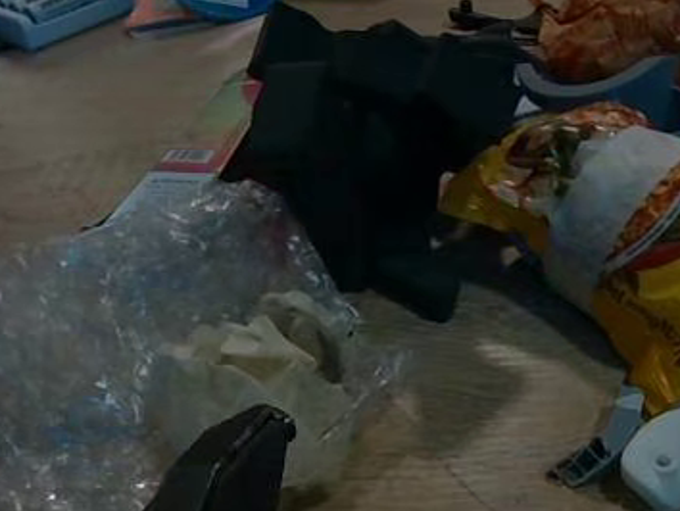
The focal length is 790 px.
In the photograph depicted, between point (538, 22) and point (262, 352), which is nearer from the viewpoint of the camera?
point (262, 352)

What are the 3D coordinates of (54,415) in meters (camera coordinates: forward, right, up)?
(0.222, -0.075, -0.043)

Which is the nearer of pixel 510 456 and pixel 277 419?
pixel 277 419

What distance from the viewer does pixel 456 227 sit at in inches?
12.07

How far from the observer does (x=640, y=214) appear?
229mm

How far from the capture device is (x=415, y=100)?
243mm

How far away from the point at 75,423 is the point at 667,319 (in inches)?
6.55

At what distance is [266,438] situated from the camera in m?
0.098

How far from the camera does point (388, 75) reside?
0.249 metres

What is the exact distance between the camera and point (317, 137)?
23.3cm

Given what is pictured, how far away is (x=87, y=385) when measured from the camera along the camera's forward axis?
22.5 centimetres

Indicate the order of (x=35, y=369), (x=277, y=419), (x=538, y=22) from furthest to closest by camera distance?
1. (x=538, y=22)
2. (x=35, y=369)
3. (x=277, y=419)

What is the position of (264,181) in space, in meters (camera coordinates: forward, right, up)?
(0.256, -0.023, 0.023)

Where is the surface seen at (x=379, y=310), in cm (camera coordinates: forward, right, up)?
(27.4, 1.4, -1.9)

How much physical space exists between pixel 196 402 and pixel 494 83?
0.128 meters

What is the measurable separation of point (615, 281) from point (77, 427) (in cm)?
15.7

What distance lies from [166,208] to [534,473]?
135 millimetres

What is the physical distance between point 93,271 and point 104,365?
29 millimetres

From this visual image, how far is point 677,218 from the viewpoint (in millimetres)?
223

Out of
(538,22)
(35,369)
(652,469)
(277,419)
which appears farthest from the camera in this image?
(538,22)

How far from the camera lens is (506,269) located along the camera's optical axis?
0.283m

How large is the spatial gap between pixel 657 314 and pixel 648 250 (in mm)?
19

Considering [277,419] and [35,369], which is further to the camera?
[35,369]
